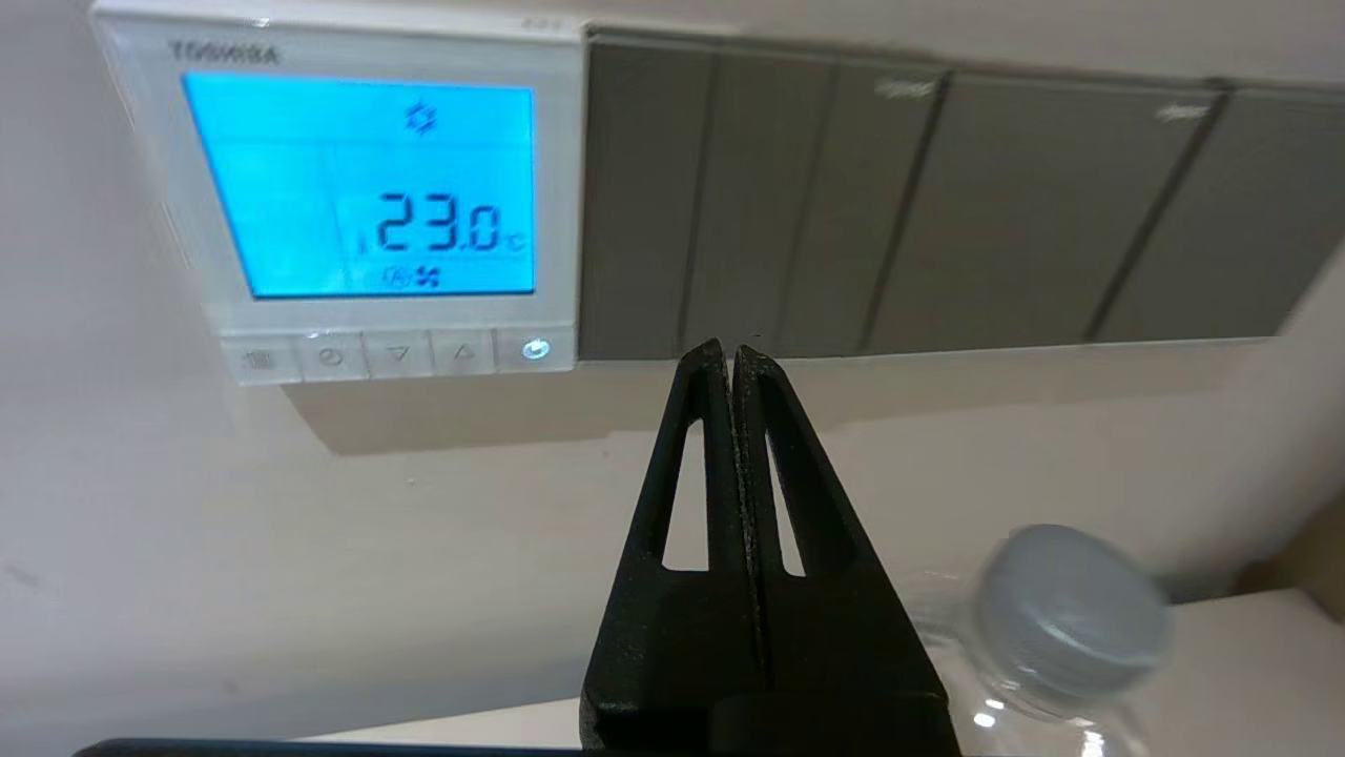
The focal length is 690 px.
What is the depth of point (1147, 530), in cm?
35.0
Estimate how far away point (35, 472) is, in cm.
19.7
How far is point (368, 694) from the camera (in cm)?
30.6
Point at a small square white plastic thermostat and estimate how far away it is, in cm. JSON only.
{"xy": [334, 195], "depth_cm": 14.8}
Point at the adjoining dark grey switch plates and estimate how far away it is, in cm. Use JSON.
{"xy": [925, 211], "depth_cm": 18.3}
